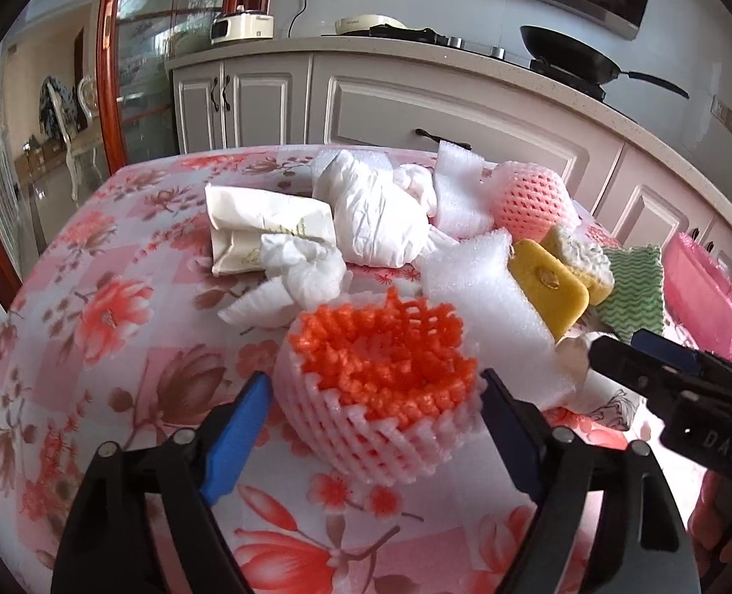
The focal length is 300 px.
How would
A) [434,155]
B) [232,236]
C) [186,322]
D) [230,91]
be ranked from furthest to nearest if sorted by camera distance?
1. [230,91]
2. [434,155]
3. [232,236]
4. [186,322]

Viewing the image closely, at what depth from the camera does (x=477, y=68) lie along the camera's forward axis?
1.386ft

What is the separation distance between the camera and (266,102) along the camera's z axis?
718mm

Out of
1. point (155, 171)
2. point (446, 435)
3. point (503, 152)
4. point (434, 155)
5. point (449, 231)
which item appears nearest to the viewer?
point (446, 435)

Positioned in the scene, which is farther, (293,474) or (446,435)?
(293,474)

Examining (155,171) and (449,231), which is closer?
(449,231)

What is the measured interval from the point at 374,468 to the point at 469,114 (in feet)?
2.099

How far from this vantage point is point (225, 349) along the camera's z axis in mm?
162

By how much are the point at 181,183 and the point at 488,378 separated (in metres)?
0.383

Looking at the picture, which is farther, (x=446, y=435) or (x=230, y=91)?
(x=230, y=91)

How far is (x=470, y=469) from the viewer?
12.8 cm

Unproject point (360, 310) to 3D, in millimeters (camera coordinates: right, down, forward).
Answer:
(-2, 5, 108)

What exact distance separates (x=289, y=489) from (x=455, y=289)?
124 millimetres

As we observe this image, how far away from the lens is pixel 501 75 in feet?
1.342

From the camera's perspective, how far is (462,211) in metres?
0.259

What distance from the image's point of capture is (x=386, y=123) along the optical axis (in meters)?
0.617

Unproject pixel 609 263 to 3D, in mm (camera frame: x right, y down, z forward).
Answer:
(197, -27, 187)

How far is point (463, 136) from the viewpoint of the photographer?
1.811 ft

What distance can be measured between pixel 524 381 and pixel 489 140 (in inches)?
22.35

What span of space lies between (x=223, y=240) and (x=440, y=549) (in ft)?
0.790

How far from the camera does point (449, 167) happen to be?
0.284 m

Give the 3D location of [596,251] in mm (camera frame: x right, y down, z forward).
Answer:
(186, -37, 191)

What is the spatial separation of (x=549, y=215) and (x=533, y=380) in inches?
6.51
